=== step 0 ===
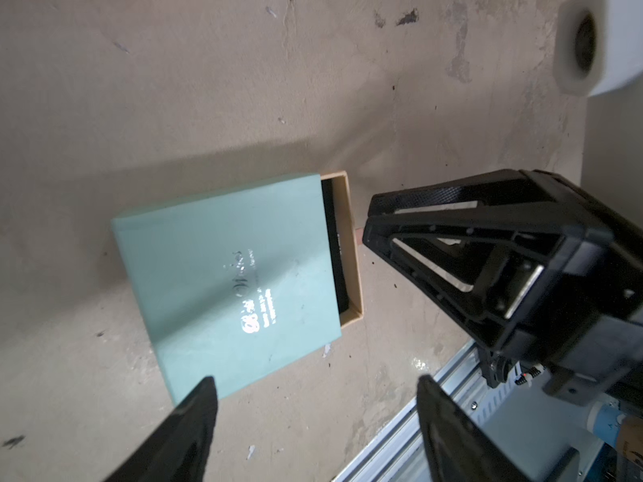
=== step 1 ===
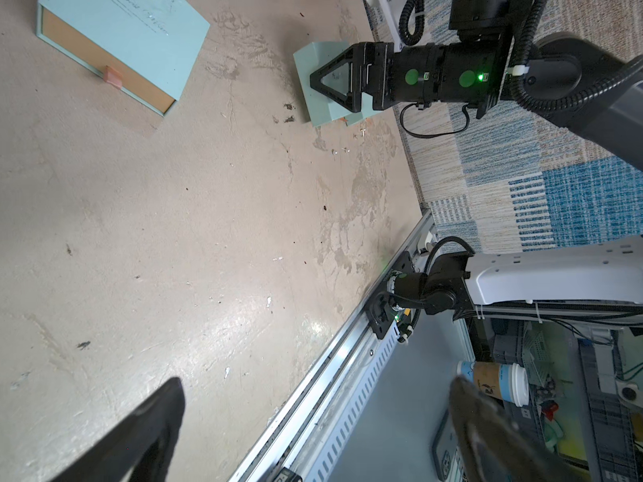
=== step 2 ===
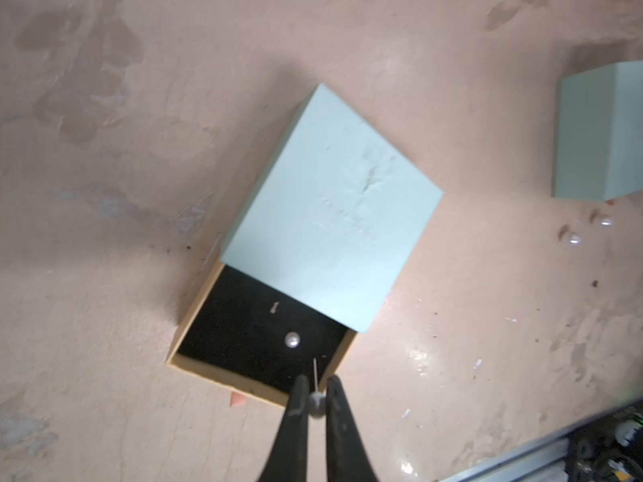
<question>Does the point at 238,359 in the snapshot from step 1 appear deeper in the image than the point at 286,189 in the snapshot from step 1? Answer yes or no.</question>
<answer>no</answer>
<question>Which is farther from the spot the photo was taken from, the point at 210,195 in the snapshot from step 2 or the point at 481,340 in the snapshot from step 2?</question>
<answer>The point at 481,340 in the snapshot from step 2, I'd say.</answer>
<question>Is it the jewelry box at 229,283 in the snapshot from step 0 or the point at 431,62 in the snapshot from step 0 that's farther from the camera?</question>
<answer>Probably the point at 431,62 in the snapshot from step 0.</answer>
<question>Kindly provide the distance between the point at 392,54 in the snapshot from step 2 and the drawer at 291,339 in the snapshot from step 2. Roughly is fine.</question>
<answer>I get 0.17 metres.</answer>
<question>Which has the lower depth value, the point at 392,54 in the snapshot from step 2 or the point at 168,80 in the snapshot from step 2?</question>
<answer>Looks like the point at 168,80 in the snapshot from step 2.</answer>
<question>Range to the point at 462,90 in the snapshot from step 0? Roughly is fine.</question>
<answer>That's 0.22 metres.</answer>
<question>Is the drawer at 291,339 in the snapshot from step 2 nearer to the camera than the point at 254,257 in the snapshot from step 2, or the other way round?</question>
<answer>The point at 254,257 in the snapshot from step 2 is closest.</answer>
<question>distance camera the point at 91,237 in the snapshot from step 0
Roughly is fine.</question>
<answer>Its depth is about 0.12 metres.</answer>
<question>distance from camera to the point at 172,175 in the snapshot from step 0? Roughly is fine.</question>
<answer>The camera is 0.13 metres from the point at 172,175 in the snapshot from step 0.</answer>
